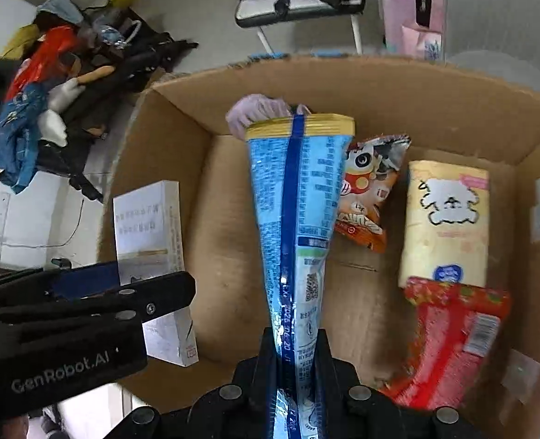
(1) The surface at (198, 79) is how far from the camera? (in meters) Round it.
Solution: About 0.21 m
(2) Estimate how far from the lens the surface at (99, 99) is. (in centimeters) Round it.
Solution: About 124 cm
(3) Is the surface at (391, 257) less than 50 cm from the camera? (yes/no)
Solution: Yes
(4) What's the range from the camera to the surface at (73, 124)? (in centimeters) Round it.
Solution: About 114 cm
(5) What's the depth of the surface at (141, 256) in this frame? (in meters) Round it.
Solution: About 0.16 m
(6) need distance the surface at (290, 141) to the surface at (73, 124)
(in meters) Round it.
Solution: About 1.53 m
